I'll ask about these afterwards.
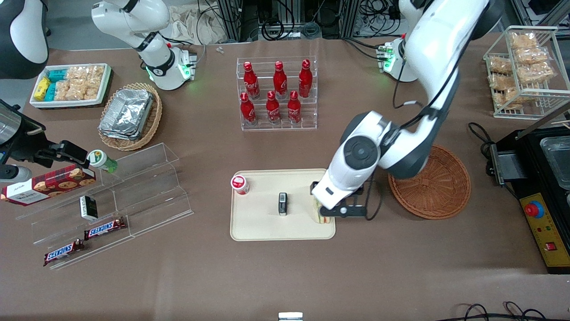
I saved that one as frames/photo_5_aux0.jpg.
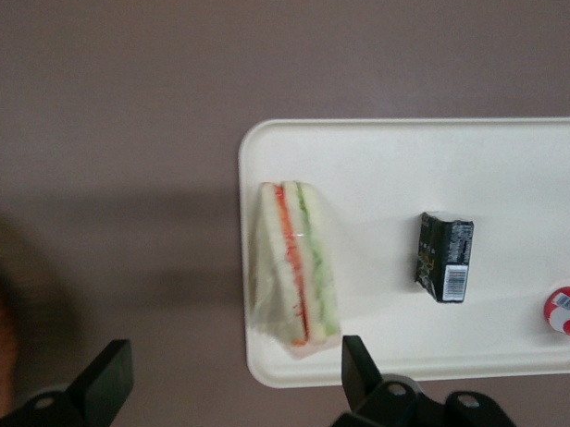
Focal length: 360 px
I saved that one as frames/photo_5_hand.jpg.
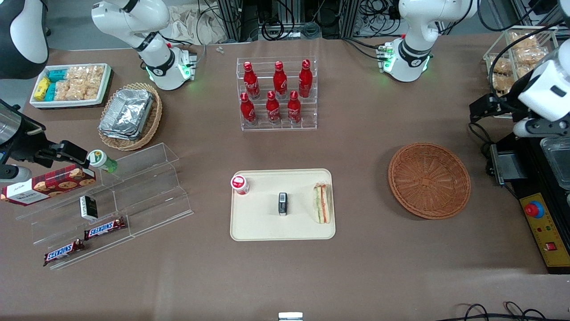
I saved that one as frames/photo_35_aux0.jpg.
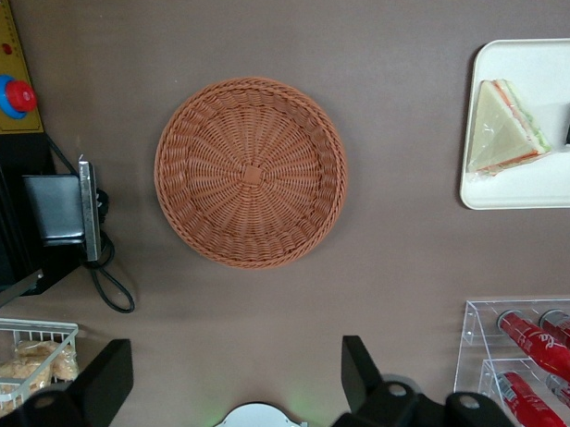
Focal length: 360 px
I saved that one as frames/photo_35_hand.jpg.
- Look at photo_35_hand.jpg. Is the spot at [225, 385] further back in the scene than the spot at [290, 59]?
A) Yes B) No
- A
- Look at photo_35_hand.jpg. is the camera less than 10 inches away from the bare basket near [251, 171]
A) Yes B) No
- B
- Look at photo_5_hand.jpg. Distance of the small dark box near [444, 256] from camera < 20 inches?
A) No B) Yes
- B
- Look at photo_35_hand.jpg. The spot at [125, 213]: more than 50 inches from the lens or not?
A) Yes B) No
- B
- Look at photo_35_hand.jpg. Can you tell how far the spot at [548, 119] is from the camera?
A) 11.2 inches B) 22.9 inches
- B
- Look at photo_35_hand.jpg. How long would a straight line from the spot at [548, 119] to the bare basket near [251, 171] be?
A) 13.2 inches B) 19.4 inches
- B
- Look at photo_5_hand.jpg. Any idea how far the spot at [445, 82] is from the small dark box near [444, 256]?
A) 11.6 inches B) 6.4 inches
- B
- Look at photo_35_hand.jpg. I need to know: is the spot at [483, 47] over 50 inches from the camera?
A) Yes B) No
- B
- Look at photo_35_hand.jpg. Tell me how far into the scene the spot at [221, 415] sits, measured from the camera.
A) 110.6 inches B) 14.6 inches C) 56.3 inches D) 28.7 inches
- D
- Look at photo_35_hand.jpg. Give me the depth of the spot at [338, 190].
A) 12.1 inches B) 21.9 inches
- B
